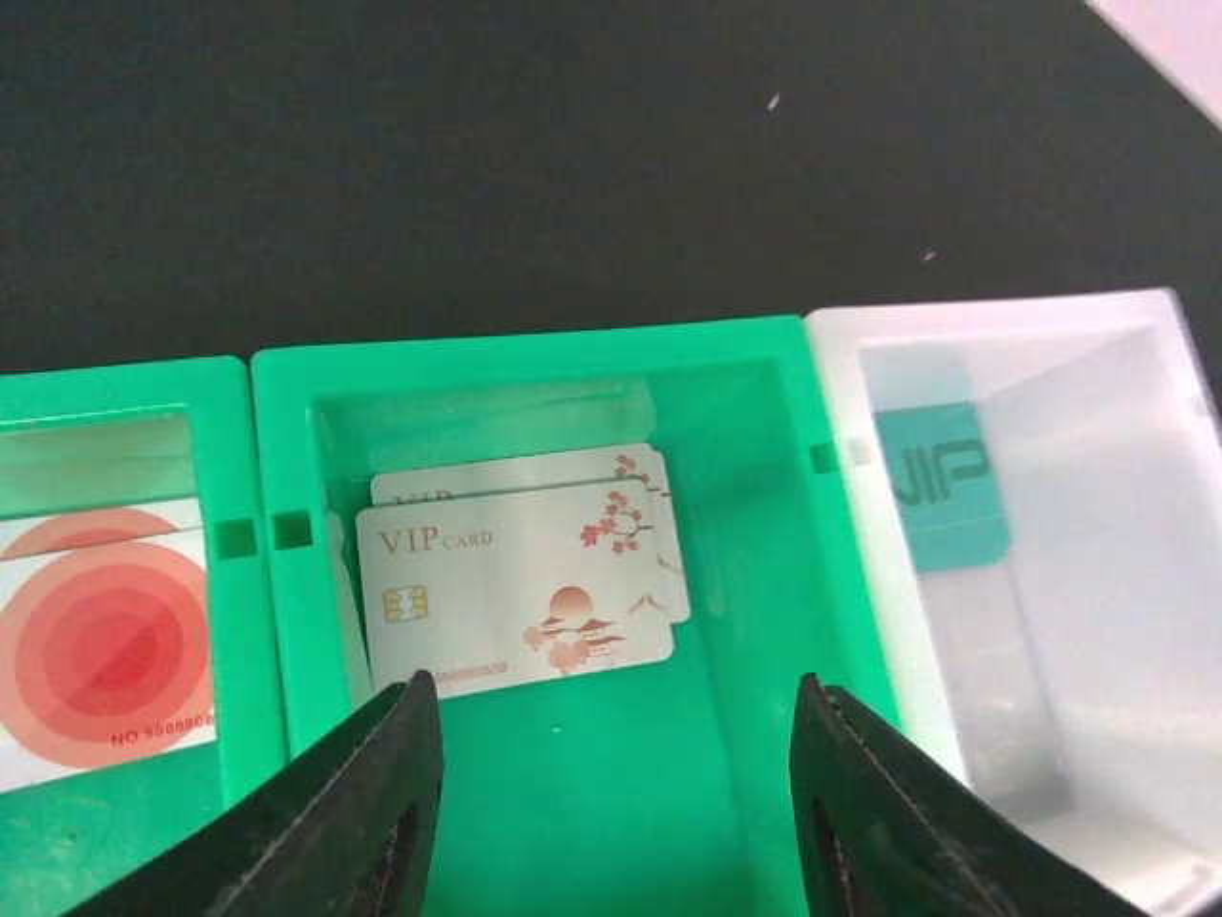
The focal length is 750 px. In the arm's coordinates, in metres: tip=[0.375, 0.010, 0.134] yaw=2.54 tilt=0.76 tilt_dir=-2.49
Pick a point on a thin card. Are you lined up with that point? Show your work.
Thin card: pixel (499, 591)
Where the gripper would land, going straight down: (493, 694)
Gap right in the image: about 0.000 m
Gap up in the image: about 0.028 m
Image right, in the arm's axes = (cos(yaw), sin(yaw)) = (cos(2.54), sin(2.54)) = (-0.824, 0.566)
Image up, in the arm's axes = (-sin(yaw), cos(yaw)) = (-0.566, -0.824)
Move = gap right * image right + gap up * image up = 0.000 * (-0.824, 0.566) + 0.028 * (-0.566, -0.824) = (-0.016, -0.023) m
Target = tip + move = (0.375, 0.010) + (-0.016, -0.023) = (0.359, -0.013) m
Length of the move = sqrt((-0.016)^2 + (-0.023)^2) = 0.028 m
Lined up (within 0.02 m)? 0.028 >= 0.02, so no
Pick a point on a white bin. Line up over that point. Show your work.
White bin: pixel (1041, 526)
Where the gripper would land, going straight down: (493, 694)
Gap right in the image: about 0.182 m
Gap up in the image: about 0.055 m
Image right, in the arm's axes = (cos(yaw), sin(yaw)) = (cos(2.54), sin(2.54)) = (-0.824, 0.566)
Image up, in the arm's axes = (-sin(yaw), cos(yaw)) = (-0.566, -0.824)
Move = gap right * image right + gap up * image up = 0.182 * (-0.824, 0.566) + 0.055 * (-0.566, -0.824) = (-0.181, 0.058) m
Target = tip + move = (0.375, 0.010) + (-0.181, 0.058) = (0.194, 0.068) m
Length of the move = sqrt((-0.181)^2 + 0.058^2) = 0.190 m
Lined up before moving (within 0.02 m)? 0.190 >= 0.02, so no
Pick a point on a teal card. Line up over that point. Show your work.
Teal card: pixel (936, 453)
Where the gripper would land, going straight down: (493, 694)
Gap right in the image: about 0.153 m
Gap up in the image: about 0.082 m
Image right, in the arm's axes = (cos(yaw), sin(yaw)) = (cos(2.54), sin(2.54)) = (-0.824, 0.566)
Image up, in the arm's axes = (-sin(yaw), cos(yaw)) = (-0.566, -0.824)
Move = gap right * image right + gap up * image up = 0.153 * (-0.824, 0.566) + 0.082 * (-0.566, -0.824) = (-0.172, 0.019) m
Target = tip + move = (0.375, 0.010) + (-0.172, 0.019) = (0.203, 0.029) m
Length of the move = sqrt((-0.172)^2 + 0.019^2) = 0.173 m
Lined up before moving (within 0.02 m)? 0.173 >= 0.02, so no
